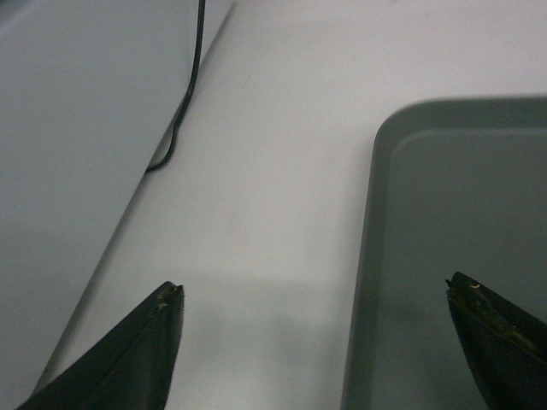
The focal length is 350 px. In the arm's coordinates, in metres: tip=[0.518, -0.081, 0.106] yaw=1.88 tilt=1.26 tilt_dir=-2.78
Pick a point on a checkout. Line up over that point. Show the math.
Checkout: at (282, 171)
Spot straight below the gripper: (327, 358)
Error right in the image ≈ -0.016 m
Error up in the image ≈ 0.116 m
Image right, in the arm's axes = (cos(yaw), sin(yaw)) = (cos(1.88), sin(1.88)) = (-0.304, 0.953)
Image up, in the arm's axes = (-sin(yaw), cos(yaw)) = (-0.953, -0.304)
Move = error right × image right + error up × image up = -0.016 × (-0.304, 0.953) + 0.116 × (-0.953, -0.304) = (-0.106, -0.051) m
Target = tip + move = (0.518, -0.081) + (-0.106, -0.051) = (0.412, -0.132) m
Distance to move = √((-0.106)² + (-0.051)²) = 0.118 m
Lined up before moving (within 0.02 m)? 0.118 ≥ 0.02, so no
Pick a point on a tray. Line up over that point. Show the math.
Tray: at (461, 213)
Spot straight below the gripper: (327, 358)
Error right in the image ≈ 0.074 m
Error up in the image ≈ 0.061 m
Image right, in the arm's axes = (cos(yaw), sin(yaw)) = (cos(1.88), sin(1.88)) = (-0.304, 0.953)
Image up, in the arm's axes = (-sin(yaw), cos(yaw)) = (-0.953, -0.304)
Move = error right × image right + error up × image up = 0.074 × (-0.304, 0.953) + 0.061 × (-0.953, -0.304) = (-0.081, 0.052) m
Target = tip + move = (0.518, -0.081) + (-0.081, 0.052) = (0.437, -0.029) m
Distance to move = √((-0.081)² + 0.052²) = 0.096 m
Lined up before moving (within 0.02 m)? 0.096 ≥ 0.02, so no
